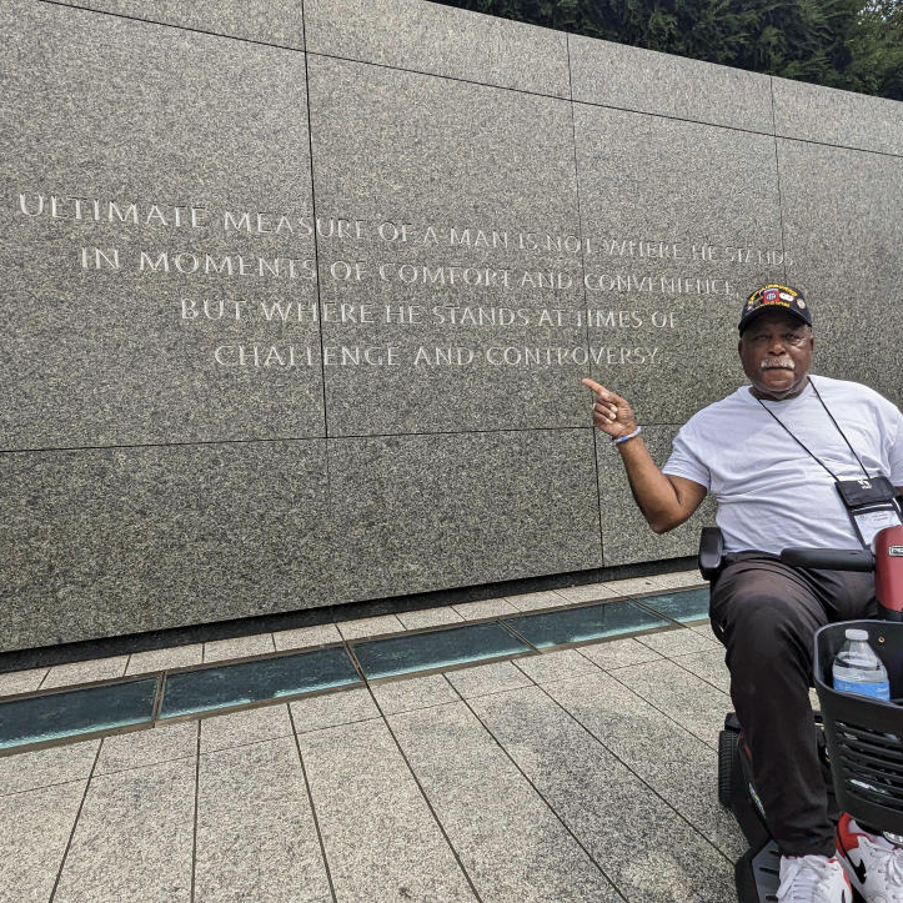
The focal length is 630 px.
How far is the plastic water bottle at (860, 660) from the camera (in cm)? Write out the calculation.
Opposite edges: (861, 628), (861, 697)
Actual size ~ 11.2 cm
Size in the image = 697 - 628 = 69 px
Depth = focal length * actual size / size in the image = 630 * 11.2 / 69 = 102.3 cm
